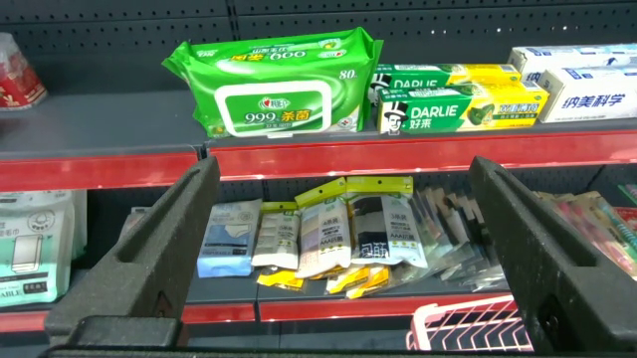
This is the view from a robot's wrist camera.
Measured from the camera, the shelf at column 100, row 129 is 41.7 cm away.
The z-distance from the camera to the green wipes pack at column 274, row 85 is 31.9 cm.
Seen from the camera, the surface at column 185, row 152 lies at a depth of 38.7 cm.
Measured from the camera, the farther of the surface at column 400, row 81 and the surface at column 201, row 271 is the surface at column 201, row 271.
